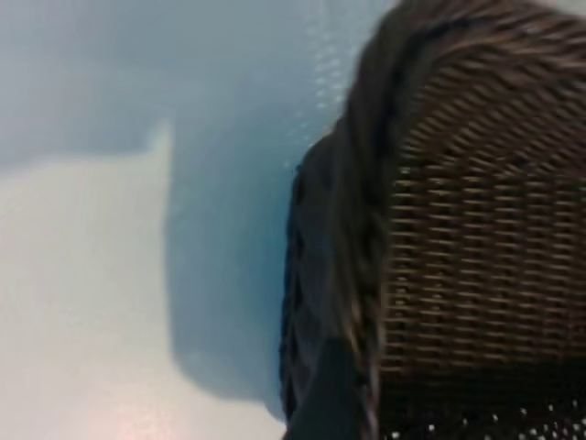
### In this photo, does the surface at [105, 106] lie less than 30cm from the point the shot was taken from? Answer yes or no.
Yes

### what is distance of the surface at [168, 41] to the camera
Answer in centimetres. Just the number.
20.6

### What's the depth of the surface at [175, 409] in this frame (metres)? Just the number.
0.235

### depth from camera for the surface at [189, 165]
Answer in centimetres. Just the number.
21.8

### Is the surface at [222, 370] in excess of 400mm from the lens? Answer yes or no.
No

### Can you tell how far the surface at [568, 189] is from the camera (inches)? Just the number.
11.3

